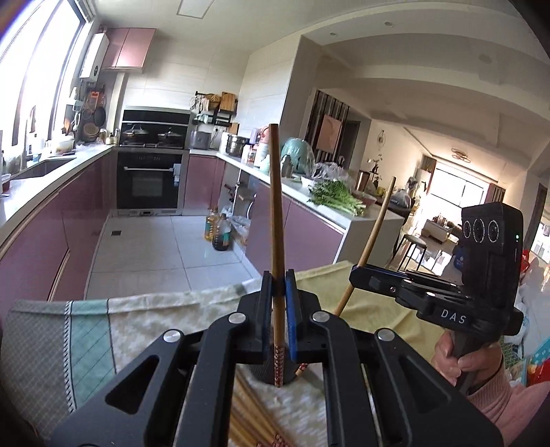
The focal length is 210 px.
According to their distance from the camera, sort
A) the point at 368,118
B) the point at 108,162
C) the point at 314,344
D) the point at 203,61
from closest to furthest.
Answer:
the point at 314,344 < the point at 108,162 < the point at 203,61 < the point at 368,118

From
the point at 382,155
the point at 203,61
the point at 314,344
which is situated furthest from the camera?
the point at 382,155

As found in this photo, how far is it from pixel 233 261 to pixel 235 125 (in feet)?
5.94

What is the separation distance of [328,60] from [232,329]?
120.82 inches

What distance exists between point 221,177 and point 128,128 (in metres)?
1.34

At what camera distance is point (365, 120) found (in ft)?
13.36

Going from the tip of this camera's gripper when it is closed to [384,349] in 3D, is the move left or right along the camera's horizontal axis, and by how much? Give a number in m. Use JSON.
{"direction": "right", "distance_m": 0.039}

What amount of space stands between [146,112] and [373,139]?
4537mm

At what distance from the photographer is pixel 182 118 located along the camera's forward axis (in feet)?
7.28

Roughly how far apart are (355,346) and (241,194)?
73.10 inches

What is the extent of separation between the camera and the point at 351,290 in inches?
6.76

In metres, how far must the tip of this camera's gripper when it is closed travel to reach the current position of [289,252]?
1.10

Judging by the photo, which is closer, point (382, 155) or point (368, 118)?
point (368, 118)

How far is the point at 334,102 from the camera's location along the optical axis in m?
3.46

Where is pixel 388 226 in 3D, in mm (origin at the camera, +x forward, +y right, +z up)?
(1076, 627, -24)

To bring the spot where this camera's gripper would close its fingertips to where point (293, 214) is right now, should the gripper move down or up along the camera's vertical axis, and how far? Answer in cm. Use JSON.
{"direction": "up", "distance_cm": 8.0}

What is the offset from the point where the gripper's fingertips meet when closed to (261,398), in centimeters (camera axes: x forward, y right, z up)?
(9.3, -2.2, -21.5)

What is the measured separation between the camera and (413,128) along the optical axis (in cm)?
355.5

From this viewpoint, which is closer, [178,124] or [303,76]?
[303,76]

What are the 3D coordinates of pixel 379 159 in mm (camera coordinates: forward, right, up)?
(4622, 2513, 1552)

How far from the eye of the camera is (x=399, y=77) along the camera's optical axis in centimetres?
167.7

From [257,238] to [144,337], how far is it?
1.33 m

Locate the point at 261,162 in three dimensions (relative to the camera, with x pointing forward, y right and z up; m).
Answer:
(1.690, -0.129, 0.495)

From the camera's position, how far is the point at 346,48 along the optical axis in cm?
170.3

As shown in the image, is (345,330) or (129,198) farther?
(129,198)

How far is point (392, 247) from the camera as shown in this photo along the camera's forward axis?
4.027 feet

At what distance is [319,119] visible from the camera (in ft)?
11.27
